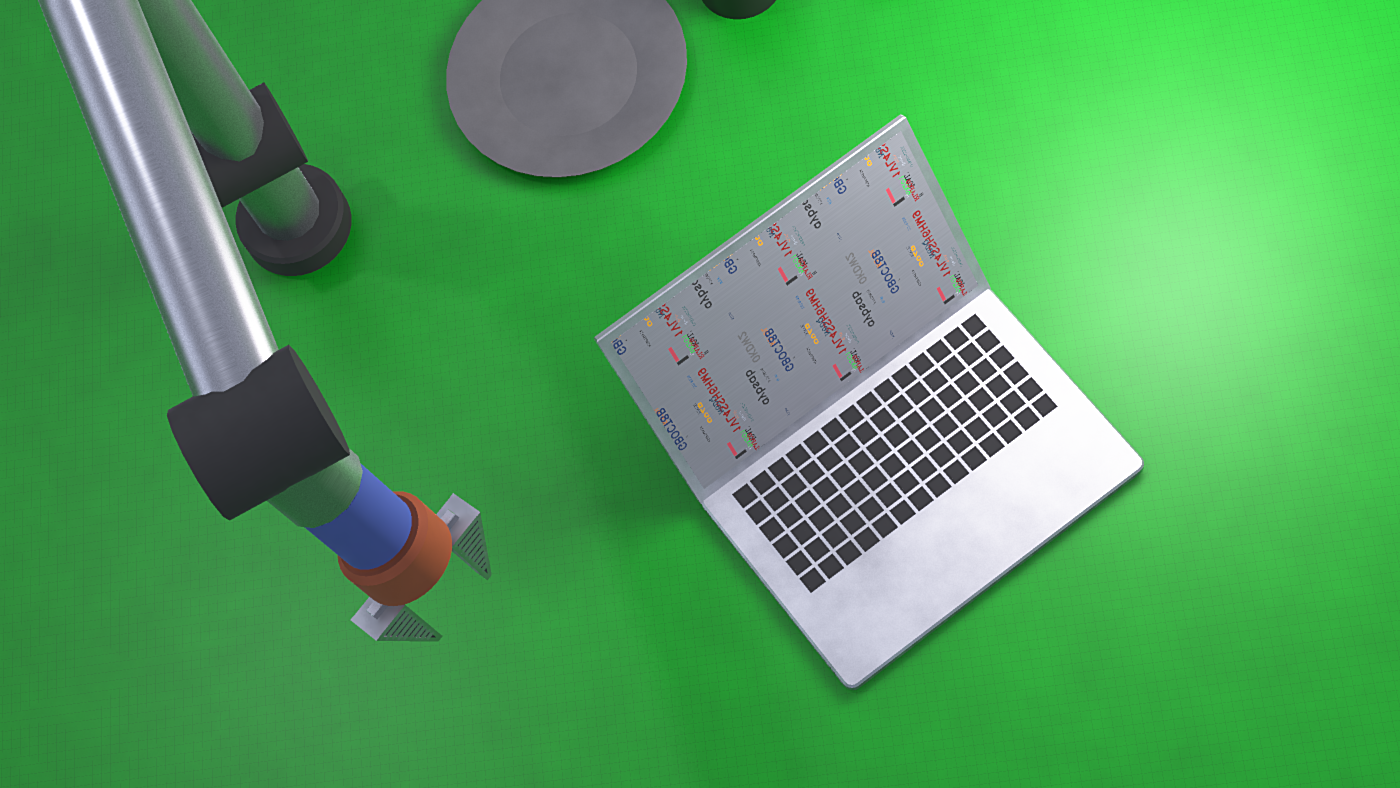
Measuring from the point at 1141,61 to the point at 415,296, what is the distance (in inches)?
27.02

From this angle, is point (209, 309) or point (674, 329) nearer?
point (209, 309)

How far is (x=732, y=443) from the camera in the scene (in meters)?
1.938

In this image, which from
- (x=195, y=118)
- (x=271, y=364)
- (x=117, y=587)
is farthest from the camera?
(x=117, y=587)

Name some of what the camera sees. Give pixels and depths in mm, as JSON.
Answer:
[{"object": "plate", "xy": [565, 80], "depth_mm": 2128}]

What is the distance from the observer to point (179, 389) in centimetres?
206.9

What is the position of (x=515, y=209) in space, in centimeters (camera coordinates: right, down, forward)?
(-16.8, -16.8, 209.0)

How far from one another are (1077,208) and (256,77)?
78.2cm

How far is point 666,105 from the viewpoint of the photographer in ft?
6.862

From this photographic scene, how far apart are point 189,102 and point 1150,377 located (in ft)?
2.719

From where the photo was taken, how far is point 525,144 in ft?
6.895

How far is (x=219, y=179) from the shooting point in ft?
6.328

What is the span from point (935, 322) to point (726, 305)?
0.677ft

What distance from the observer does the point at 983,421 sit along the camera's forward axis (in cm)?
194.2

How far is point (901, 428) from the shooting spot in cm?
195.0

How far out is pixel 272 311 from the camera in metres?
2.085

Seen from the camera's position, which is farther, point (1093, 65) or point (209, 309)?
point (1093, 65)

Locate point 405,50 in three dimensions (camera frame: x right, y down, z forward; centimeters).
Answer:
(-27.8, -32.4, 216.8)
